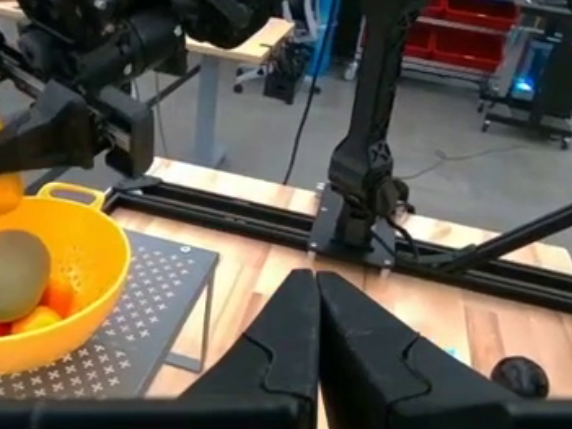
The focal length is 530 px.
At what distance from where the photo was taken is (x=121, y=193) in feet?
2.665

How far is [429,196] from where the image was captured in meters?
2.851

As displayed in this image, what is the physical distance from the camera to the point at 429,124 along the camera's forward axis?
3.794 m

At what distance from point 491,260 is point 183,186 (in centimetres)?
48.9

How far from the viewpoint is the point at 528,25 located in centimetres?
376.8

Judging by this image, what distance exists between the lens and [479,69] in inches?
171.09

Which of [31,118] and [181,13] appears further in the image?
[181,13]

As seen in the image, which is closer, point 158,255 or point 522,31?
point 158,255

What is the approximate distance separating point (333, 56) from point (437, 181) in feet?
6.334

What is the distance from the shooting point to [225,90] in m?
3.754

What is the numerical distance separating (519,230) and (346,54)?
404.9cm

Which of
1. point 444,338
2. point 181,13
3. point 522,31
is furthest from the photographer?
point 522,31

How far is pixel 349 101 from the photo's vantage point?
397.1cm

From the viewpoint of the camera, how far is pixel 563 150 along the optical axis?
146.15 inches

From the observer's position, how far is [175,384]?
0.541 metres

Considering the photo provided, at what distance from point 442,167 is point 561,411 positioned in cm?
329.0

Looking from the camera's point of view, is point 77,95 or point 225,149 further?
point 225,149

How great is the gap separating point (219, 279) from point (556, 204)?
279.6cm

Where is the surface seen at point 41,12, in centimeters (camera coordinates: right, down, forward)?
(-15.1, -12.4, 31.6)

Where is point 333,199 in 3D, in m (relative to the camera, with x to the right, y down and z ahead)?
(0.076, -0.024, 0.866)

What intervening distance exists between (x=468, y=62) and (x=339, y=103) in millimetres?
1262

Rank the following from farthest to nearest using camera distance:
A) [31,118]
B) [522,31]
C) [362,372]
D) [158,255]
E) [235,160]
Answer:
[522,31], [235,160], [158,255], [31,118], [362,372]

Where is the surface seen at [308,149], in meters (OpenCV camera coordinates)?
(0.132, -0.388, 3.142)
